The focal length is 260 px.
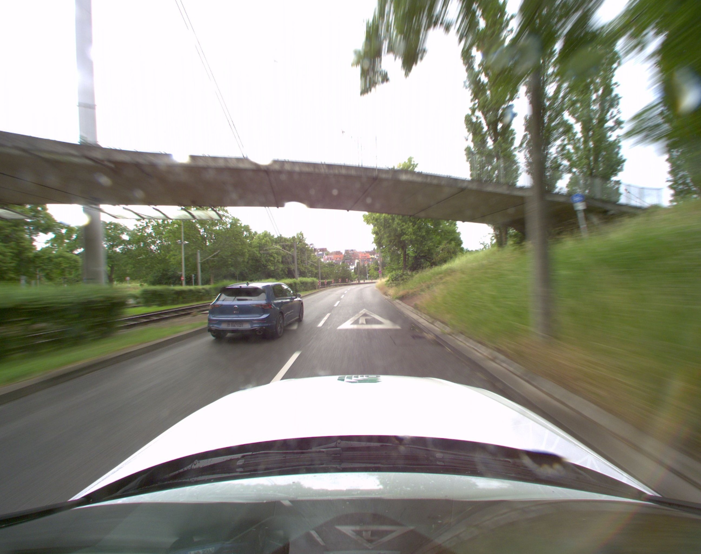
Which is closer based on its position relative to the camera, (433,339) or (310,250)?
(433,339)

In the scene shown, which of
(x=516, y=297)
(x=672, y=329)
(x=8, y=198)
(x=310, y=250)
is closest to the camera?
(x=672, y=329)

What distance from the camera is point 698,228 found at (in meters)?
4.66

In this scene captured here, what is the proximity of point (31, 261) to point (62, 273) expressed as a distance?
2.72 meters

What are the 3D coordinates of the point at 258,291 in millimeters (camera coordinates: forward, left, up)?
(6097, 2252, -375)

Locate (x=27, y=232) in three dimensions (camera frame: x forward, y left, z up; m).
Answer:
(28.59, 35.74, 4.58)

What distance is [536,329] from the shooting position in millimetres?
3720

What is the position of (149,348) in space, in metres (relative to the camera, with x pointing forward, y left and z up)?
(5.69, 4.46, -1.56)

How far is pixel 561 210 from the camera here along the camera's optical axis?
1363cm

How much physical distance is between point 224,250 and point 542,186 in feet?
193

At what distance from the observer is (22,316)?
5191 millimetres

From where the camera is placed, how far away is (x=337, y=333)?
7431 mm

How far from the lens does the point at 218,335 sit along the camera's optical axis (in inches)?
219

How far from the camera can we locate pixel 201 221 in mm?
14034

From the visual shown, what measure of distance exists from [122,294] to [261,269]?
5169 cm

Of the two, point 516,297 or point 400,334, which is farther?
point 400,334

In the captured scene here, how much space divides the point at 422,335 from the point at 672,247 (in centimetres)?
488

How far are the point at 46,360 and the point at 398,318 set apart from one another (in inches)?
347

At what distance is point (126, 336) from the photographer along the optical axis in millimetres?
7240

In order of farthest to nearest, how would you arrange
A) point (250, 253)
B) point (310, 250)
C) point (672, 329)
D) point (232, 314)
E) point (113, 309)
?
point (310, 250) > point (250, 253) > point (113, 309) > point (232, 314) > point (672, 329)

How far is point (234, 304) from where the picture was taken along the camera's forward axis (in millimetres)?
5645

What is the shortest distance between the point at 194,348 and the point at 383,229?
1565cm

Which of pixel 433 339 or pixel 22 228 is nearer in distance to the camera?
pixel 433 339
